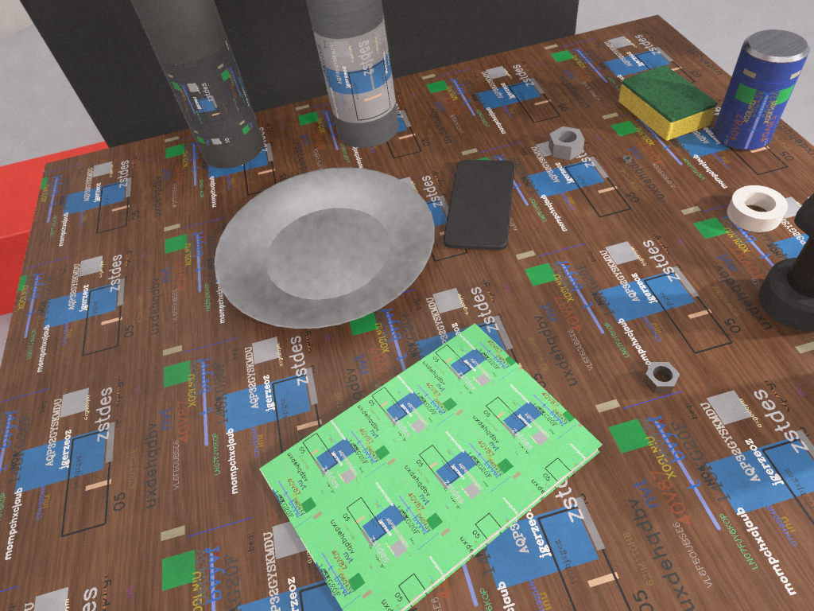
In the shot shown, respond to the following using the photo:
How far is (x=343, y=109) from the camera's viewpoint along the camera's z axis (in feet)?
2.54

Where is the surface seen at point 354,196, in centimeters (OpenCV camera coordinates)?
(-6.5, -13.7, 74.1)

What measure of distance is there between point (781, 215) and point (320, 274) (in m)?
0.50

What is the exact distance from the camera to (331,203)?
74.2 cm

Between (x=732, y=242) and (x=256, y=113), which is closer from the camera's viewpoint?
(x=732, y=242)

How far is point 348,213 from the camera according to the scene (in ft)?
2.40

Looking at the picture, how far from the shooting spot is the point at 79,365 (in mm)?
633

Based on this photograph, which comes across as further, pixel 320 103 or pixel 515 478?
pixel 320 103

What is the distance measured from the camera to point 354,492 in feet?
1.63

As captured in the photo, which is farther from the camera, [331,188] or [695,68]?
[695,68]

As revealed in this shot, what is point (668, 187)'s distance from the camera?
0.70m

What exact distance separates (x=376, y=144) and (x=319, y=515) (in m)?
0.51

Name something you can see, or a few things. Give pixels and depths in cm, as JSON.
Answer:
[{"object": "plate", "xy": [324, 247], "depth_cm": 69.8}, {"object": "phone", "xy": [480, 205], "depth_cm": 70.7}]

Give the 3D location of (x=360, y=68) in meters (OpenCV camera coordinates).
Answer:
(-0.057, -0.290, 0.726)

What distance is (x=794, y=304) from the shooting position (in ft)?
1.78

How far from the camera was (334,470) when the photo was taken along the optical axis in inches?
20.12

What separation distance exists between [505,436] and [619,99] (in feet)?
1.76

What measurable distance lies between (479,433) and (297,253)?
0.31 m
